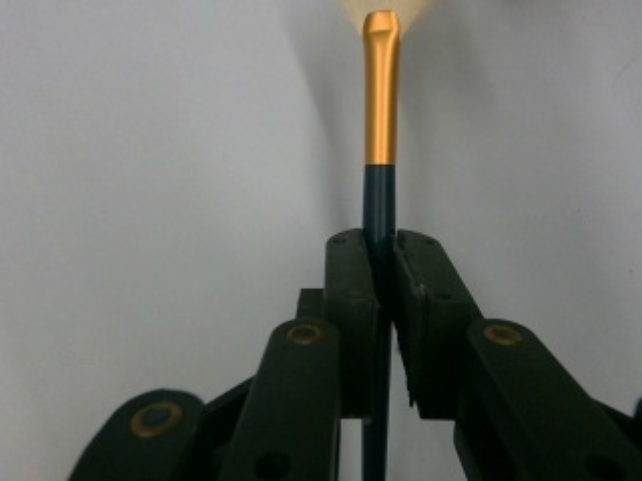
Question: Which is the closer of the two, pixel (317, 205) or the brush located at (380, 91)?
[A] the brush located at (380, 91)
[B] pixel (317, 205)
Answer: A

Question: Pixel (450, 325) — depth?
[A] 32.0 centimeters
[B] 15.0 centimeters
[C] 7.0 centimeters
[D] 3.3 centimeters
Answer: C

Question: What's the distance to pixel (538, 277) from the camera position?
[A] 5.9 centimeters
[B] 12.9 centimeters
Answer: B

